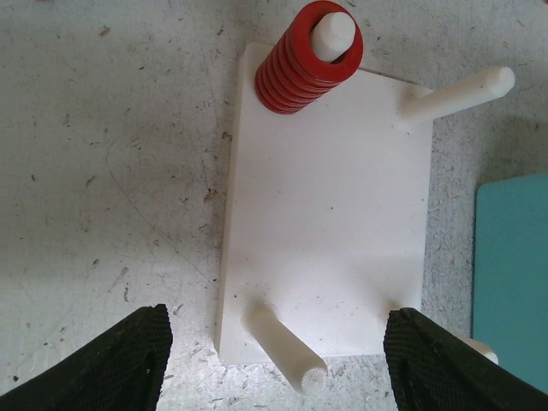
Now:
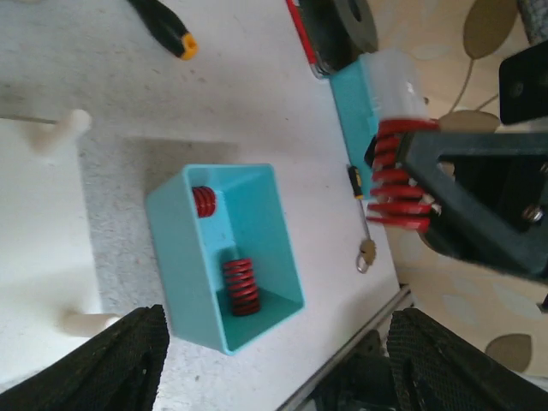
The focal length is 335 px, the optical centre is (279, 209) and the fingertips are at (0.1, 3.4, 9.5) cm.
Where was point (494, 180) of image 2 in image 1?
out of view
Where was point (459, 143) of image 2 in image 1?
out of view
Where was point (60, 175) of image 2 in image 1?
[413, 146]
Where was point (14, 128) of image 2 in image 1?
[391, 89]
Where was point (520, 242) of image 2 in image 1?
out of view
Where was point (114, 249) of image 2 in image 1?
[434, 242]
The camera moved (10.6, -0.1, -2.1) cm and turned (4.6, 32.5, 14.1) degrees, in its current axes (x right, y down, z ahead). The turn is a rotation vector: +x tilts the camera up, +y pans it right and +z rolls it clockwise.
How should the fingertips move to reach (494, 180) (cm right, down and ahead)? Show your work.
Same point in image 1: out of view, so can't triangulate
Estimated depth ~ 16.7 cm
Right of the camera ~ 10.9 cm
Down from the camera ~ -1.5 cm
Offset = (right, down, depth) - fingertips = (10.9, -1.5, 16.7) - (0.1, 3.4, 9.5) = (10.8, -4.9, 7.2) cm
Between the fingers? no
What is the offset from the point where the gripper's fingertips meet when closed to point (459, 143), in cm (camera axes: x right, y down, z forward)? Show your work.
Same point in image 1: out of view, so can't triangulate
Estimated depth ~ 14.9 cm
Right of the camera = (x - centre x) * depth / focal length = (459 - 279) * 14.9 / 335 = 8.0 cm
Down from the camera = (y - centre y) * depth / focal length = (143 - 209) * 14.9 / 335 = -2.9 cm
Offset = (right, down, depth) - fingertips = (8.0, -2.9, 14.9) - (0.1, 3.4, 9.5) = (7.9, -6.3, 5.4) cm
Between the fingers? no
